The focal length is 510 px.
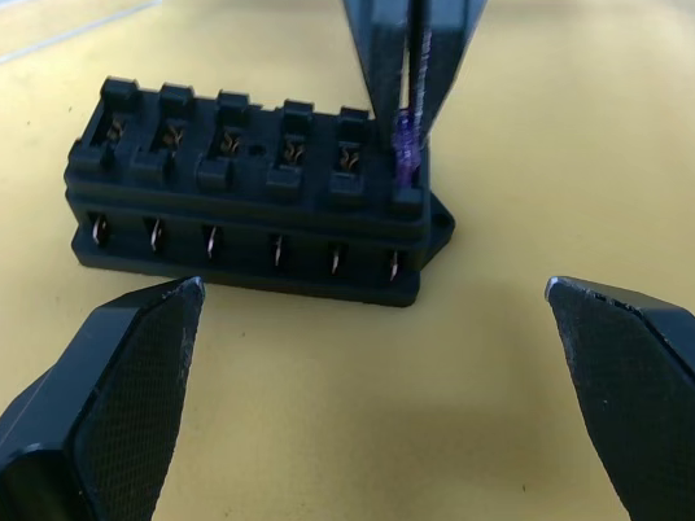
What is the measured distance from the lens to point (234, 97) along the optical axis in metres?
0.124

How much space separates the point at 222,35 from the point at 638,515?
7.19 inches

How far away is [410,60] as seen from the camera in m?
0.110

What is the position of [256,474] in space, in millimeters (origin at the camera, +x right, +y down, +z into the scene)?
(-20, 47, 110)

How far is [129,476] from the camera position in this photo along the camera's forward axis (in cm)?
6.7

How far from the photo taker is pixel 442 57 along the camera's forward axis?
10.6cm

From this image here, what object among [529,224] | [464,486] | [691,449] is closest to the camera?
[691,449]

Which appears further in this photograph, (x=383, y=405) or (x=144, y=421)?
(x=383, y=405)

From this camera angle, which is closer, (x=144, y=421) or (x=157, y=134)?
(x=144, y=421)

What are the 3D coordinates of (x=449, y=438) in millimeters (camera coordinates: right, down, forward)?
(22, 39, 113)

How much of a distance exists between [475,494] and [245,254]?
7.5 cm

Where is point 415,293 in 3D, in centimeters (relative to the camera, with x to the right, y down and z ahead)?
(1.6, 0.8, 12.5)

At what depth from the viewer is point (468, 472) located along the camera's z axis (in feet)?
0.357

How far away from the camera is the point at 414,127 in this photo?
11.5cm

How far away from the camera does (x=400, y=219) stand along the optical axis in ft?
0.373

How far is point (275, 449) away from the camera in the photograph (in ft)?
0.371

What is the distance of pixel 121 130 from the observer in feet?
0.409

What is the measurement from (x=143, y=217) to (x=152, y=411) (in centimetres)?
6.1

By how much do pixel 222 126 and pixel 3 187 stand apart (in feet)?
0.248

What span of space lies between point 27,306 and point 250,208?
6.8 centimetres

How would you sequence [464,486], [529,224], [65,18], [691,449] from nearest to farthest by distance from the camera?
[691,449]
[464,486]
[529,224]
[65,18]

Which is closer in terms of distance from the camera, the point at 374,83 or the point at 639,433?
the point at 639,433
